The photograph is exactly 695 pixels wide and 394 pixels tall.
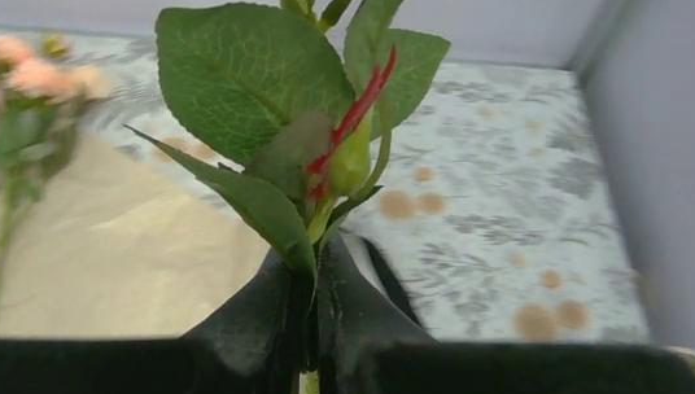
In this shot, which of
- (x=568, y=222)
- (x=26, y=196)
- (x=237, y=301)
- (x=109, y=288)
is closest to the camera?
(x=237, y=301)

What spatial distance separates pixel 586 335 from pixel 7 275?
1.847 feet

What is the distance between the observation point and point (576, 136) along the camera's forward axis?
696 millimetres

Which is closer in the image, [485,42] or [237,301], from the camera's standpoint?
[237,301]

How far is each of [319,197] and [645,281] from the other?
58.0cm

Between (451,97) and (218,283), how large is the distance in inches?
14.69

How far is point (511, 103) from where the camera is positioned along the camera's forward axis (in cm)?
71.8

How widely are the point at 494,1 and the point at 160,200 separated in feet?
1.53

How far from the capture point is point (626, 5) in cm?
67.4

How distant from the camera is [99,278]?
0.53 meters

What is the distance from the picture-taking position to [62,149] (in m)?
0.60

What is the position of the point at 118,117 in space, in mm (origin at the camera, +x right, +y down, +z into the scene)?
(-273, -95, 648)

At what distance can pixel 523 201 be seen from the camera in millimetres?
637

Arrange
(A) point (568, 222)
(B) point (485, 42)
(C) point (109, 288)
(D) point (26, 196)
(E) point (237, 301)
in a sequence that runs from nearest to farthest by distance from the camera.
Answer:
(E) point (237, 301) < (C) point (109, 288) < (D) point (26, 196) < (A) point (568, 222) < (B) point (485, 42)

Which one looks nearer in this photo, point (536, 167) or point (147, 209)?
point (147, 209)

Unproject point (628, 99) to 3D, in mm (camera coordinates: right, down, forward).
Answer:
(332, -117, 679)

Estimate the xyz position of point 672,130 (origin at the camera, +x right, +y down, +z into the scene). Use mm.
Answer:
(335, -70, 596)

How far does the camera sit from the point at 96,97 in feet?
2.14

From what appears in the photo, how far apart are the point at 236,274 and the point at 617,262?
39.5 cm

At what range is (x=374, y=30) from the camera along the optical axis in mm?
109

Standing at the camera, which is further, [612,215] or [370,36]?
[612,215]

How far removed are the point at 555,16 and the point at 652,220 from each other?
277mm

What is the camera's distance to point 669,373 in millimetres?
35
